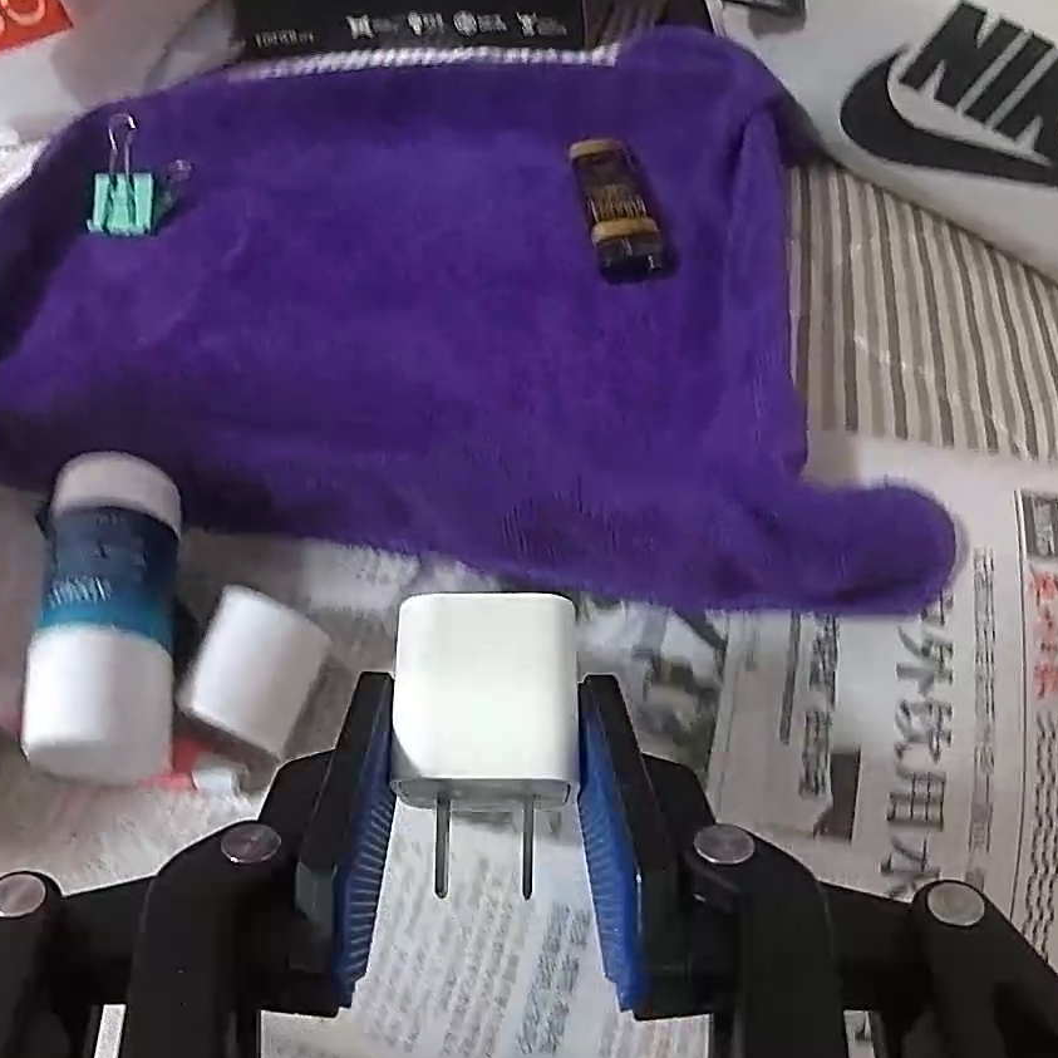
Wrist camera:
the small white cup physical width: 0.03 m
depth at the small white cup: 0.17 m
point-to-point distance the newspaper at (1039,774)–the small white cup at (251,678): 0.19 m
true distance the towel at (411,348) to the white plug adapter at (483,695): 0.16 m
